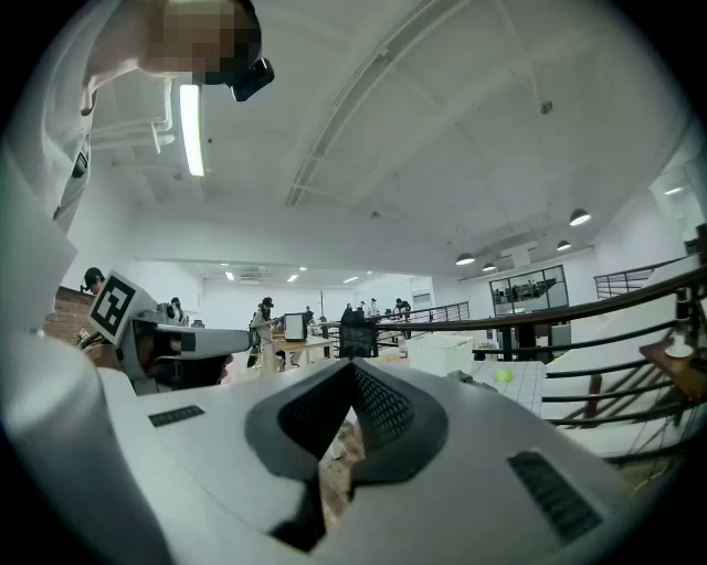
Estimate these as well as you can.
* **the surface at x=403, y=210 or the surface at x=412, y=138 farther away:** surface at x=403, y=210
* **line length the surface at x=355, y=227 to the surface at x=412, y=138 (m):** 2.27
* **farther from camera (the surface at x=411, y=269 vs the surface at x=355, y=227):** surface at x=411, y=269
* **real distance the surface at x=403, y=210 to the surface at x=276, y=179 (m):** 2.90
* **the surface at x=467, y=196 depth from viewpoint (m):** 3.20
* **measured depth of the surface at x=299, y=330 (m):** 2.53
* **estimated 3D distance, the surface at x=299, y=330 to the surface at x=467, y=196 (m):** 4.50
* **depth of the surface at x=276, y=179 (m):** 2.44
